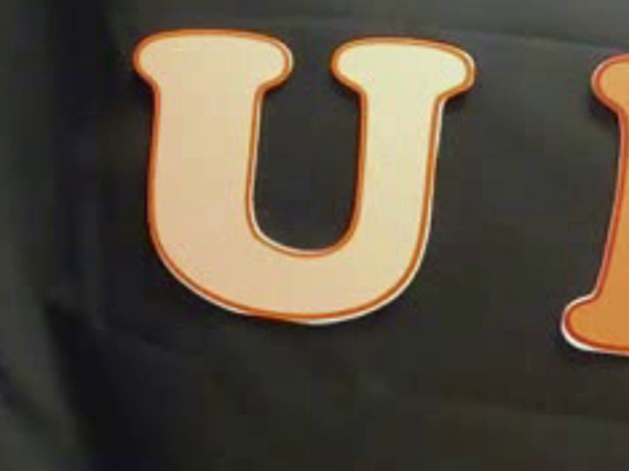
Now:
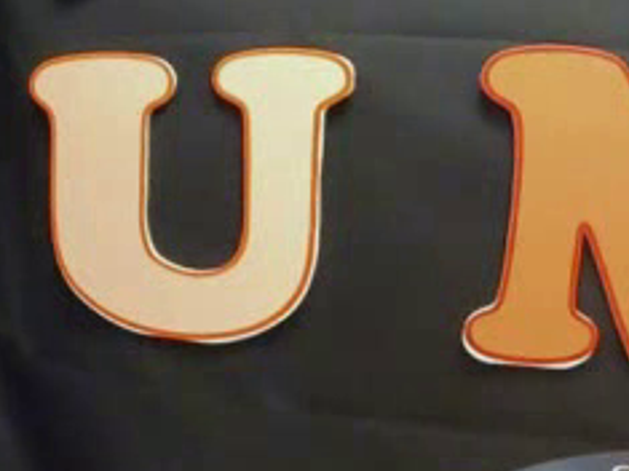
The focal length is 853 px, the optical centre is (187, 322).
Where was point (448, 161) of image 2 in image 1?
[552, 157]
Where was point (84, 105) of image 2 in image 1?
[193, 82]
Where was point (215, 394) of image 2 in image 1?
[308, 376]
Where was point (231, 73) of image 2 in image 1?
[351, 59]
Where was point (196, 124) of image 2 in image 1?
[310, 106]
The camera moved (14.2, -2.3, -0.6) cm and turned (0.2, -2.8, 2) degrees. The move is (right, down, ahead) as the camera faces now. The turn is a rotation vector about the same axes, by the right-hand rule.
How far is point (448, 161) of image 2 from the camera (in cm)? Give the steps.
Same point in image 1: (552, 157)
Lens distortion: too large to triangulate
Depth ≈ 71.6 cm
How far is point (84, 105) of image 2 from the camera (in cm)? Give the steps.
Same point in image 1: (193, 82)
Lens distortion: too large to triangulate
Depth ≈ 83.9 cm
